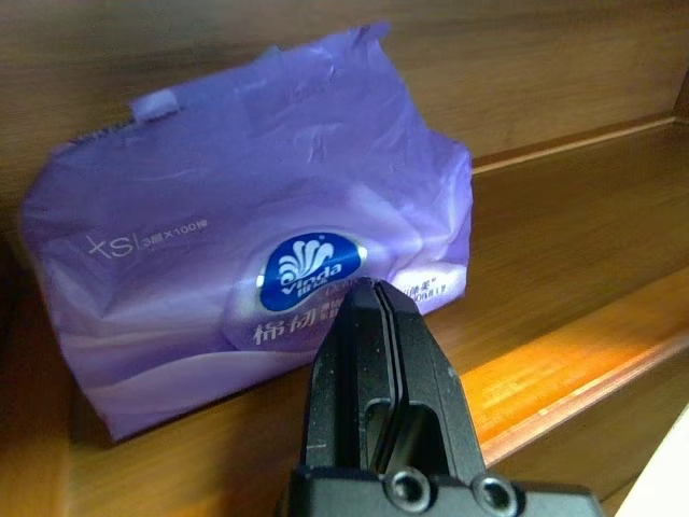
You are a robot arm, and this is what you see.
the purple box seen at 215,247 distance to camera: 11 centimetres
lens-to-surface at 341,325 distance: 9 centimetres
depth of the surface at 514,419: 11 centimetres
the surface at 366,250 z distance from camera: 11 centimetres
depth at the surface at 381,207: 12 centimetres
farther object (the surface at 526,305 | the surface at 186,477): the surface at 526,305
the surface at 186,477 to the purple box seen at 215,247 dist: 6 centimetres
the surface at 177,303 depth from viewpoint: 9 centimetres
